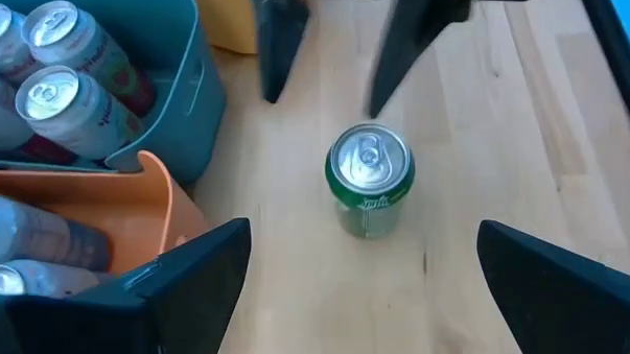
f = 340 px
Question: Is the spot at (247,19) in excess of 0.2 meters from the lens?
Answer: yes

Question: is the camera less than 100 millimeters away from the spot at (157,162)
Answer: no

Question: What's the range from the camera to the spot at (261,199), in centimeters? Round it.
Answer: about 36 centimeters

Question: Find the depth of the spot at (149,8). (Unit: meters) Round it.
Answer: about 0.36 meters

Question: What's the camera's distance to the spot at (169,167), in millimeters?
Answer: about 327 millimeters

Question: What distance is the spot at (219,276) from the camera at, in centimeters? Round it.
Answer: about 8 centimeters

